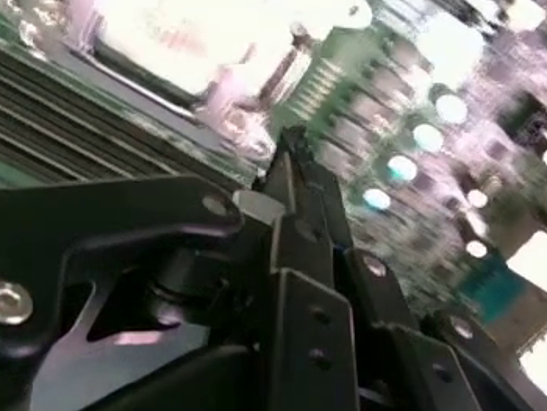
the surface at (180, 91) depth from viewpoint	21.0cm
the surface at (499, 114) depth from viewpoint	22.0cm
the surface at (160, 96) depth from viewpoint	21.0cm
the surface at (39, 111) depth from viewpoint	21.5cm
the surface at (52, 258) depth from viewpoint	8.2cm
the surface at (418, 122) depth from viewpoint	21.9cm
